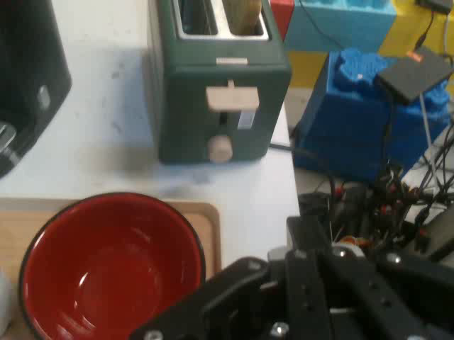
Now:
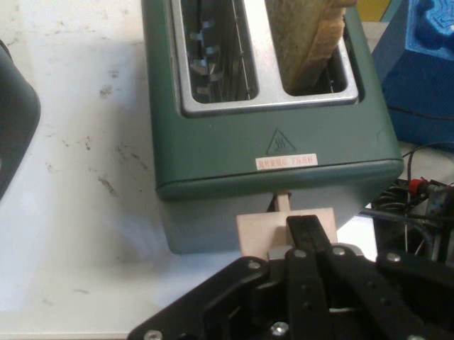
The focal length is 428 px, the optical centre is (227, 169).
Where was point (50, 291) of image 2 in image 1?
[77, 182]
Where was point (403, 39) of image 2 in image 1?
[324, 87]
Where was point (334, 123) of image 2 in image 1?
[256, 48]
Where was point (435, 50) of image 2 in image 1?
[347, 93]
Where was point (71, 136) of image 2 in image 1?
[92, 98]
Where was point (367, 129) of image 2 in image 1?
[273, 51]
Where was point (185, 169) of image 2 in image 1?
[180, 60]
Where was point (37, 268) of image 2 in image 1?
[69, 170]
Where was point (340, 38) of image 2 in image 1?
[260, 13]
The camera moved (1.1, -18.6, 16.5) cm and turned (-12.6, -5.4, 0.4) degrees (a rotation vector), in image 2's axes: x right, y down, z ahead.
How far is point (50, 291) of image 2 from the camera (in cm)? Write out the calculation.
Match in image 1: (77, 182)
Lens distortion: small
With the camera's turn undone = (77, 182) rotated by (12.6, 5.4, -0.4) degrees = (119, 89)
Parallax in y = 89 - 291 = -202 px
Pixels from centre = 89 - 169 = -80 px
Depth = (focal length * move down - pixels from centre * move ahead) / parallax = (428 * (-18.6) - (-80) * 16.5) / (-202) = (-7960.8 - (-1320)) / (-202) = -6640.8 / (-202) = 32.9 cm
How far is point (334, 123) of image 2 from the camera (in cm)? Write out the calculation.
Match in image 1: (256, 48)
Lens distortion: small
With the camera's turn undone = (256, 48) rotated by (12.6, 5.4, -0.4) degrees = (300, -65)
Parallax in y = -65 - 123 = -188 px
Pixels from centre = -65 - 169 = -234 px
Depth = (focal length * move down - pixels from centre * move ahead) / parallax = (428 * (-18.6) - (-234) * 16.5) / (-188) = (-7960.8 - (-3861)) / (-188) = -4099.8 / (-188) = 21.8 cm
